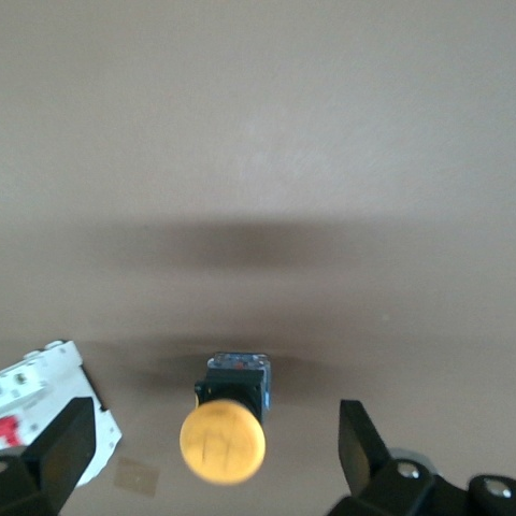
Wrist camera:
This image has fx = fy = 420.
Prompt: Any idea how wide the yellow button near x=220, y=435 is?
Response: About 3.8 cm

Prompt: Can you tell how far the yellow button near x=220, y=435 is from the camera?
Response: About 18.3 cm

